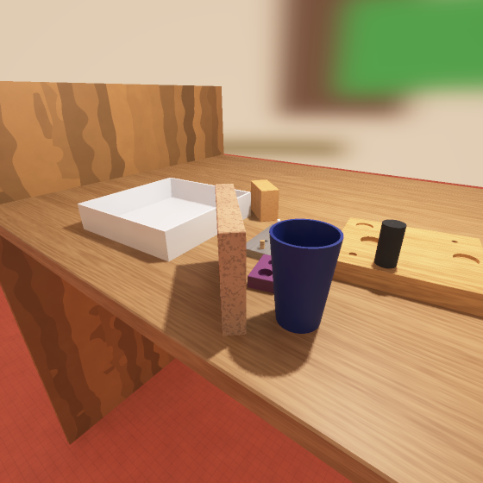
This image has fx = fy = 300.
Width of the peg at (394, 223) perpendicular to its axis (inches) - 1 in
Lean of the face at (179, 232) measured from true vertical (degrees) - 0°
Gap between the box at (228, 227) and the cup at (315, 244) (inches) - 1 in
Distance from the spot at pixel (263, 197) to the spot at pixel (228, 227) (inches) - 12 in
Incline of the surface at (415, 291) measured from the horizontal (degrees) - 90°
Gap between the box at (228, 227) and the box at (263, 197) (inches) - 6 in
